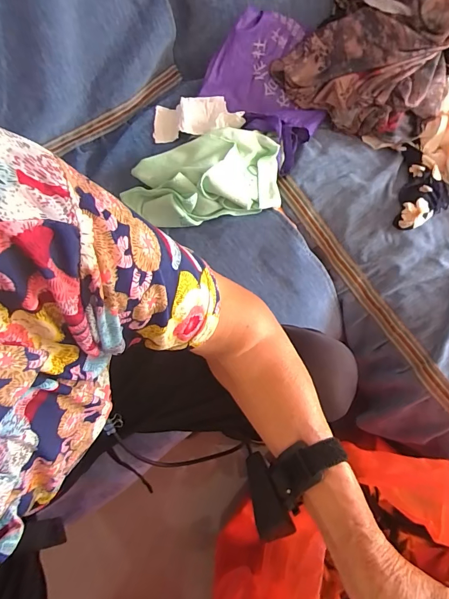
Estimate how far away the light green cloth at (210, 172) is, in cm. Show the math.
Edges: (119, 195), (277, 162)
Real span ≈ 24.7 cm
Apparent span = √((277 - 119)² + (195 - 162)²) = 161 px
Focal length ≈ 370 px
Depth = focal length · real span / apparent span = 370 · 24.7 / 161 = 56.8 cm
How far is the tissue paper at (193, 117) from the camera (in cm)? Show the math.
Edges: (153, 132), (244, 113)
Real span ≈ 15.9 cm
Apparent span = √((244 - 153)² + (132 - 113)²) = 93 px
Depth = focal length · real span / apparent span = 370 · 15.9 / 93 = 63.3 cm
